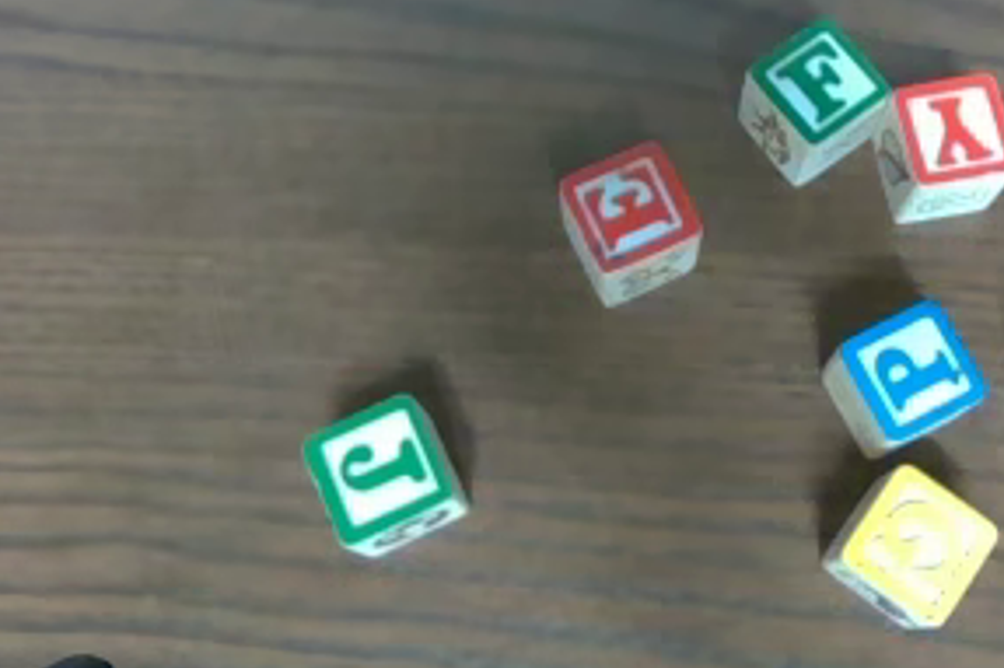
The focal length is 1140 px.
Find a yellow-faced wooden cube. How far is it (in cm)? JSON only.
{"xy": [914, 547], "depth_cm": 28.3}
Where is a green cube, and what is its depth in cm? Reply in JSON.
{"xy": [376, 459], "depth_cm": 28.3}
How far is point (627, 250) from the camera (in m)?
0.301
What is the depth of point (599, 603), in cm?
30.6
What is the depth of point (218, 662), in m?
0.298
